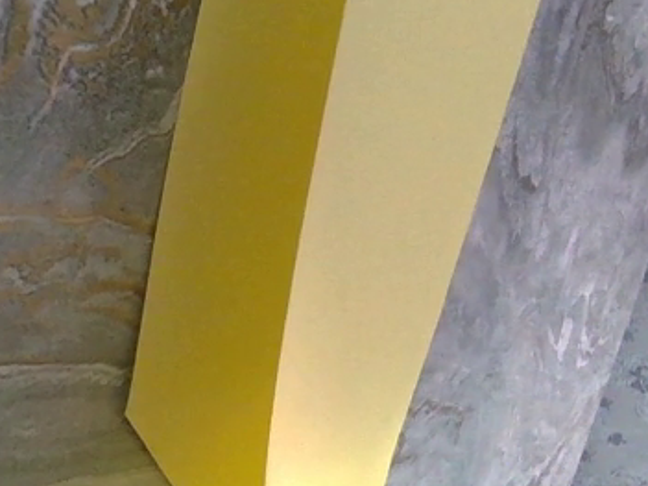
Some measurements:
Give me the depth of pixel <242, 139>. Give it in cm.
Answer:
8.8 cm.
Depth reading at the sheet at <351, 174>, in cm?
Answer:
9.8 cm.
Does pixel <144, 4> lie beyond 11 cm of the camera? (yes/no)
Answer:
No.
